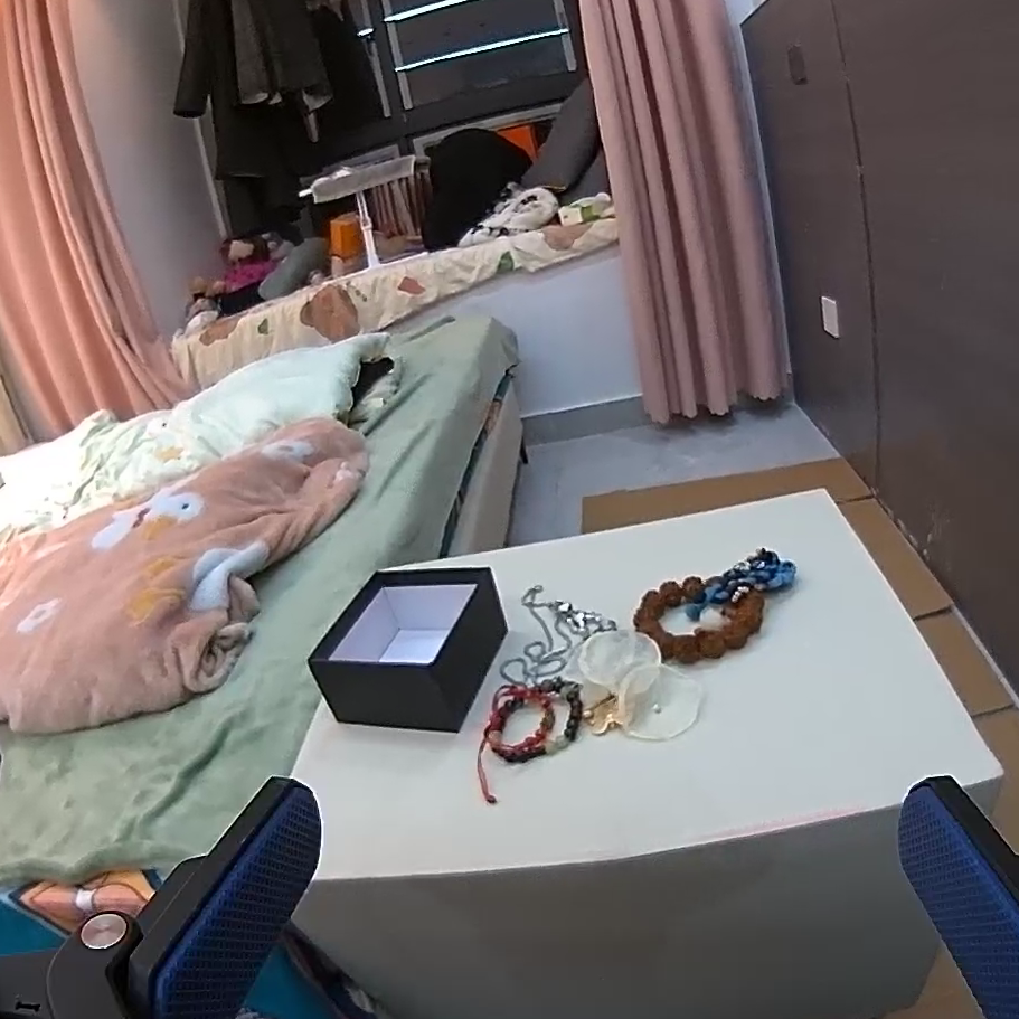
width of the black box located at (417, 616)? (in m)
I'd say 0.134 meters.

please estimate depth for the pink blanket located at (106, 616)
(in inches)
About 20.8 inches from the camera.

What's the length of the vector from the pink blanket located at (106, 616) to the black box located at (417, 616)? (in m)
Close to 0.320 meters.

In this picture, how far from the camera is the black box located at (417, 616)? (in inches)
Roughly 21.6 inches.

